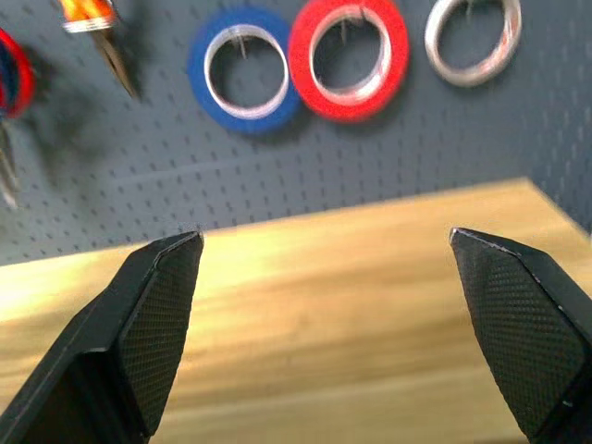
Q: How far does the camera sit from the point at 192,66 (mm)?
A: Around 343 mm.
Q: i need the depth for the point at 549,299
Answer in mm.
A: Around 65 mm.
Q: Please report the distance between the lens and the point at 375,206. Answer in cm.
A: Around 44 cm.
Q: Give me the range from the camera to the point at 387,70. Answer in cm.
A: Around 37 cm.
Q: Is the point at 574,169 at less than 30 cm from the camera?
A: No.
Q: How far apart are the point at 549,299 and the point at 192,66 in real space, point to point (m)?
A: Around 0.35 m.
